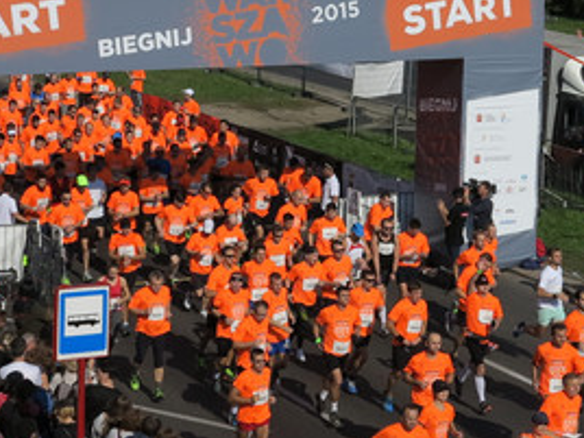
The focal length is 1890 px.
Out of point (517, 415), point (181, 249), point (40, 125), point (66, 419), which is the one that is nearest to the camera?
point (66, 419)

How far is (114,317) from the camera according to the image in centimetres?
2202

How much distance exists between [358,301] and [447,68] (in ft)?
27.3

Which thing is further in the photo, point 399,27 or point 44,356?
point 399,27

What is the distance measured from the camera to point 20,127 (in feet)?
107

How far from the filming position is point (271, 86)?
5156 cm

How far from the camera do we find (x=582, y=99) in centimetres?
3521

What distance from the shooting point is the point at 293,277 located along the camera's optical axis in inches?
862

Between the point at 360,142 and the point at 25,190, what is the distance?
13970 millimetres

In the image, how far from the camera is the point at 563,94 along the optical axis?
35383mm

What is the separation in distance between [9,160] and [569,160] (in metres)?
10.1

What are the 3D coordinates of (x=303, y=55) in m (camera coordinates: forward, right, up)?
(25.89, 0.17, 2.24)

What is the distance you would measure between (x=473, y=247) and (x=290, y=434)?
4.14 meters

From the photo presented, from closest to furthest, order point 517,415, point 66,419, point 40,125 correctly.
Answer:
point 66,419 → point 517,415 → point 40,125

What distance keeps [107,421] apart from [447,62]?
1272 centimetres

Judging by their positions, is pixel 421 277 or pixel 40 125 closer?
pixel 421 277

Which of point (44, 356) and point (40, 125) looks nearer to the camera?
point (44, 356)

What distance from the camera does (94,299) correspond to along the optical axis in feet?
49.0

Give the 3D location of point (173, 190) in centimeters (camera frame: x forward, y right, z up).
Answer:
(2941, -184, 44)

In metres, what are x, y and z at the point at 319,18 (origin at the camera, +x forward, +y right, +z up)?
(25.83, 0.37, 2.75)

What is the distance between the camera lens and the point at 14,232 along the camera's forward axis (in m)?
24.8

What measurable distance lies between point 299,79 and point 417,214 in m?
25.3

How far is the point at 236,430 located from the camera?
19.4 metres
